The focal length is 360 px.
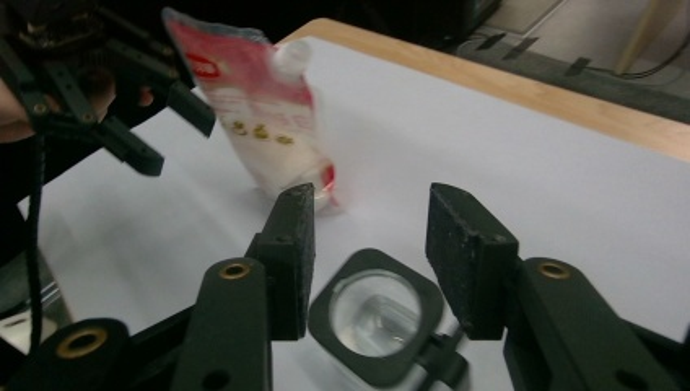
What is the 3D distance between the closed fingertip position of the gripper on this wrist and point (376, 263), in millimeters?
136

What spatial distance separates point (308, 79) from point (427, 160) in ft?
0.821

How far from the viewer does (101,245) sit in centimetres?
41.6

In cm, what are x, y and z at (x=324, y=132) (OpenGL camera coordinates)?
(-2.5, 8.0, -45.8)

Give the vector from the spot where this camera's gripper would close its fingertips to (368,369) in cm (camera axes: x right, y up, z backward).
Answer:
(0.5, -9.3, -8.9)

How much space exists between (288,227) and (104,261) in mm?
416

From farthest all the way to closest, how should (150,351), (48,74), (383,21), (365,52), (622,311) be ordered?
1. (383,21)
2. (365,52)
3. (622,311)
4. (48,74)
5. (150,351)

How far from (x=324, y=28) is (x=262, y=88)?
47.5 centimetres

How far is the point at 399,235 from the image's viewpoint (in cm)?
34.5

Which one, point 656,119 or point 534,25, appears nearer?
point 656,119

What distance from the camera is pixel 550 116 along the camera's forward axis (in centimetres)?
40.1

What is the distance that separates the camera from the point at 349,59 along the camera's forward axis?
1.821 feet

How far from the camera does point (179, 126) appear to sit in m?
0.532

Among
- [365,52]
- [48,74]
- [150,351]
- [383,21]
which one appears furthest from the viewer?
[383,21]

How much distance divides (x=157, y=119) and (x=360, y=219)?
39.2cm

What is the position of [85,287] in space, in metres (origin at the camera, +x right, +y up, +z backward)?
(-0.283, -0.101, -0.384)

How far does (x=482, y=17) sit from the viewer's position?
1758 mm

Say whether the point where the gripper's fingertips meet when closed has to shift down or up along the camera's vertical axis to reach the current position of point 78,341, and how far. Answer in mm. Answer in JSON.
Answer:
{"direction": "down", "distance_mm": 17}

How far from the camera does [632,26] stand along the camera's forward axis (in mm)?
1549

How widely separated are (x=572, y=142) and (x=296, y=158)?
290 millimetres

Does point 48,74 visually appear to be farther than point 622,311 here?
No

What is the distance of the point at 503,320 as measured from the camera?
0.241ft

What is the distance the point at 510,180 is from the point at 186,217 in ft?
1.184

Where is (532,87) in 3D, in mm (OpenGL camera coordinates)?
(249, 142, -464)

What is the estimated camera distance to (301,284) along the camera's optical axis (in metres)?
0.079

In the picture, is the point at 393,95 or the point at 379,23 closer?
the point at 393,95

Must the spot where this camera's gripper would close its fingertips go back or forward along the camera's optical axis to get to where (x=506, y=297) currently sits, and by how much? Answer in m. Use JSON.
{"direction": "back", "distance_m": 0.041}
